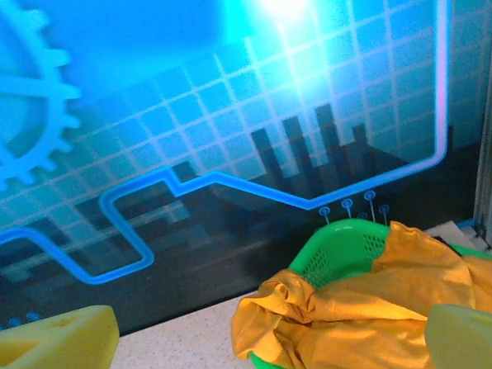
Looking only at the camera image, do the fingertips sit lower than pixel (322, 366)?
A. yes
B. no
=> B. no
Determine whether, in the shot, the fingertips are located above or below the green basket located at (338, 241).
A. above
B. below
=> B. below
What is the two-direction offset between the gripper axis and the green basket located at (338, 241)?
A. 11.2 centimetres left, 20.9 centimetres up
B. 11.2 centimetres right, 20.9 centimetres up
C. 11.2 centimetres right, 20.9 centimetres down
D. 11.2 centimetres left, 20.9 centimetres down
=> C. 11.2 centimetres right, 20.9 centimetres down
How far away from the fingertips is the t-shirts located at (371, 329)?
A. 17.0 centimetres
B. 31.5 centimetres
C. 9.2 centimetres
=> B. 31.5 centimetres
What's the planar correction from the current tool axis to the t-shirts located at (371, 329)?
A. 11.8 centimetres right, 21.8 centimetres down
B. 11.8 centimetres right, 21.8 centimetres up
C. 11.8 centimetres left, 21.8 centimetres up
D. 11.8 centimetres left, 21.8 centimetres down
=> A. 11.8 centimetres right, 21.8 centimetres down
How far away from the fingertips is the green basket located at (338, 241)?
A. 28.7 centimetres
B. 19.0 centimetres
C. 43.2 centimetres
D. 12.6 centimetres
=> C. 43.2 centimetres
